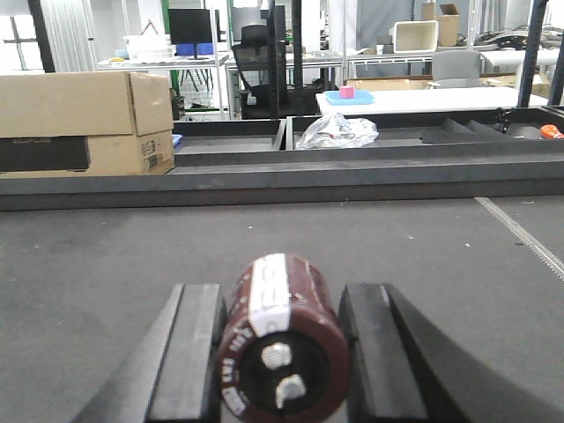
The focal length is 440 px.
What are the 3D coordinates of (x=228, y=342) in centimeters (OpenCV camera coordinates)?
(-1.1, 3.0, 9.1)

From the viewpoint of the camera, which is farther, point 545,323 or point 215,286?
point 545,323

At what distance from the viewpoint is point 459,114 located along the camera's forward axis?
167.8 centimetres

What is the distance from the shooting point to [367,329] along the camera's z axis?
0.09 metres

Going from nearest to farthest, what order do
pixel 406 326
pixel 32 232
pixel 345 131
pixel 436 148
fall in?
pixel 406 326 < pixel 32 232 < pixel 436 148 < pixel 345 131

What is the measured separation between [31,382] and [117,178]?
0.50 meters

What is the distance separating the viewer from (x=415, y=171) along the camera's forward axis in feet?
2.93

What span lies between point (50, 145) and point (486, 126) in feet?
4.71

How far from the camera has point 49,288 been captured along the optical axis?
0.68 m

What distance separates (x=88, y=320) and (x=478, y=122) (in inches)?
59.42

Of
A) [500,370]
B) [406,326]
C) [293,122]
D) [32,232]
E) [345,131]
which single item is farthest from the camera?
[293,122]

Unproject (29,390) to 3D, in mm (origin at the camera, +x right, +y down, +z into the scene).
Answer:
(-284, 218, 493)

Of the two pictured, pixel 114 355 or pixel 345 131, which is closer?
pixel 114 355

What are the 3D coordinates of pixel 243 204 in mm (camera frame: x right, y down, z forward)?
(-82, 17, 939)

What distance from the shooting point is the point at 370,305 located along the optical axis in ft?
0.34

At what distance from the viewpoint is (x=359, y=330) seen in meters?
0.09

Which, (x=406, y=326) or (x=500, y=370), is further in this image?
(x=500, y=370)

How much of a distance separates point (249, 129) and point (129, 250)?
944 mm

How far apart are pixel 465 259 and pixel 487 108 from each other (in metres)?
1.20

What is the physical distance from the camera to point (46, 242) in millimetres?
827

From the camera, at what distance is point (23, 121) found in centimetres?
91.4

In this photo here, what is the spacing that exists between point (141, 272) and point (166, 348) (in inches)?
26.07

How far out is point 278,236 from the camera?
802 mm
